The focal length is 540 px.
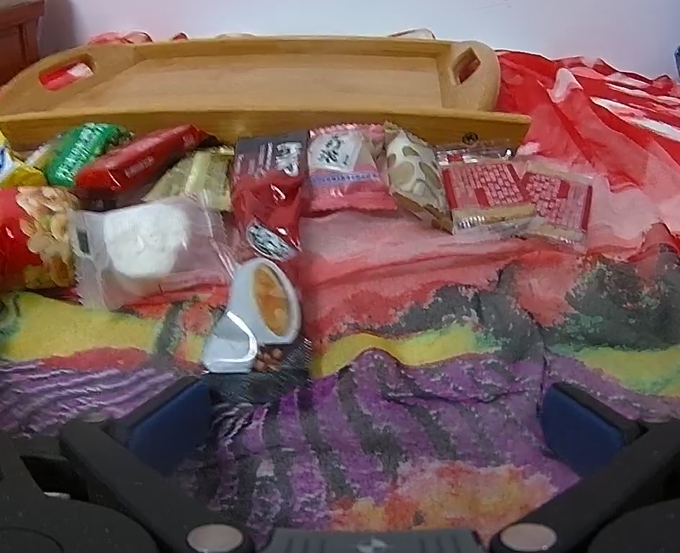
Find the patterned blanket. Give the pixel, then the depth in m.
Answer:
(524, 300), 0.188 m

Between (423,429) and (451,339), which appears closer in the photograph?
(423,429)

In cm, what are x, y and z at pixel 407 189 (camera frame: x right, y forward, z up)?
(2.8, 22.4, 3.6)

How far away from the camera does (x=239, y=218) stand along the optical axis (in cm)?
20.6

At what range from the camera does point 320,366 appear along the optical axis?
167mm

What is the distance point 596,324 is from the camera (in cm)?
17.7

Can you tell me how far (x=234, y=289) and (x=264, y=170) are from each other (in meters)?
0.07

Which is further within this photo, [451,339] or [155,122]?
[155,122]

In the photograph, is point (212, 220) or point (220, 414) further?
point (212, 220)

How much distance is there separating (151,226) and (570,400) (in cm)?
15.5

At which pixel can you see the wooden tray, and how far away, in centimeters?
(265,83), 39.2 centimeters

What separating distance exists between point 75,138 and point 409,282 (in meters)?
0.20

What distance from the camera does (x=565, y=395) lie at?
118mm

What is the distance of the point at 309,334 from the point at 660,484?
0.12 meters

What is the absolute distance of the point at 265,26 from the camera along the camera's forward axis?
70.9cm

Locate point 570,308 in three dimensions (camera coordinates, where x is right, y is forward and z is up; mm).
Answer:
(84, 183, -12)

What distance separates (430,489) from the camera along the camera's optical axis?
137 mm

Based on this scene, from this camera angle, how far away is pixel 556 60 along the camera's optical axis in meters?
0.67

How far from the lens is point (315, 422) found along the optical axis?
15.3 cm
